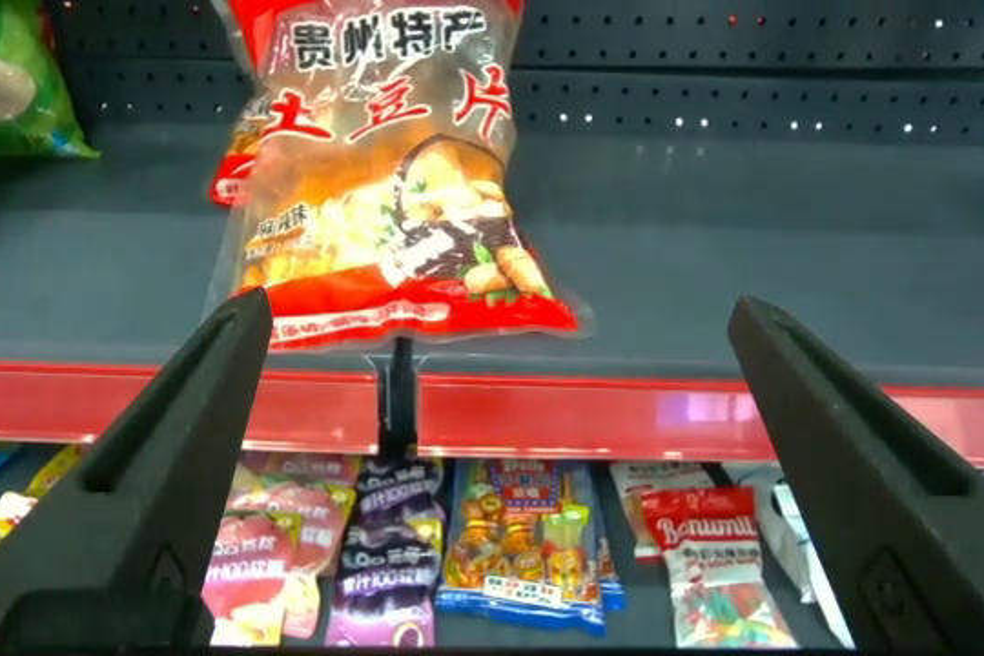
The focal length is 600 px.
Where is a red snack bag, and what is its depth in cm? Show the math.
Pixel: (702, 520)
Endpoints: (671, 581), (760, 559)
Apparent span = sqrt((760 - 671)**2 + (581 - 559)**2) = 92 px
True span ~ 10.0 cm
Distance from the camera = focal length * true span / apparent span = 600 * 10.0 / 92 = 65.2 cm
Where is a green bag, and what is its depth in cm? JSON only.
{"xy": [6, 106], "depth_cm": 41.6}
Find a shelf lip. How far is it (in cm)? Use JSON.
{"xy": [560, 418], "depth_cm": 30.9}
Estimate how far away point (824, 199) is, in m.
0.44
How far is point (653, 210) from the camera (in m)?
0.42
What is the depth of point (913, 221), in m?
0.42
